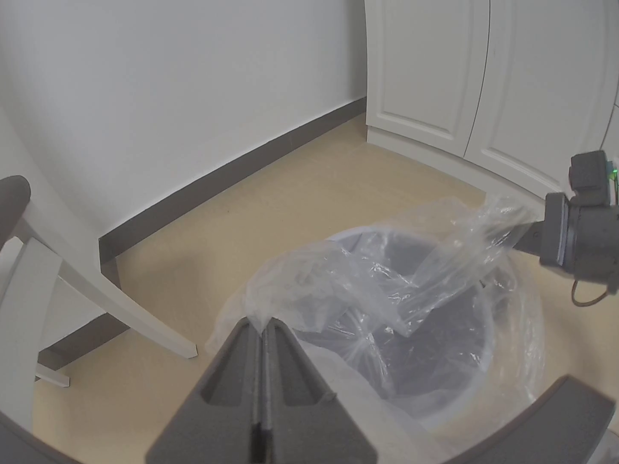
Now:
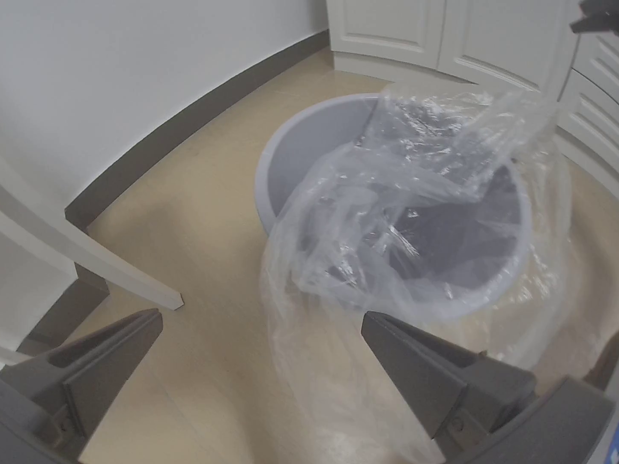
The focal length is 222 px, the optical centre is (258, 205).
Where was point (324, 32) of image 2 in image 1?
[362, 100]
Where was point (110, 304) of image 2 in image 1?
[129, 338]
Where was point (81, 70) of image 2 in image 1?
[134, 120]
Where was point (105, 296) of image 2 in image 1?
[125, 329]
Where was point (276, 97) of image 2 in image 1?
[309, 165]
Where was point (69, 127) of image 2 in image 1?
[116, 169]
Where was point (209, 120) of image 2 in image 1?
[243, 178]
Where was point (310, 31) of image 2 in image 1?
[349, 96]
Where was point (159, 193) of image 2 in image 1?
[188, 243]
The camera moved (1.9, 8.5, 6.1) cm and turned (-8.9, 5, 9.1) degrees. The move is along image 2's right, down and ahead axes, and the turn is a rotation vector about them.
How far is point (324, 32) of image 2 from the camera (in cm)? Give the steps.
Match in image 1: (362, 100)
Lens distortion: too large to triangulate
Depth by eye ≈ 94.3 cm
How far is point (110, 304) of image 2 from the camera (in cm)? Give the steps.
Match in image 1: (129, 338)
Lens distortion: too large to triangulate
Depth by eye ≈ 40.5 cm
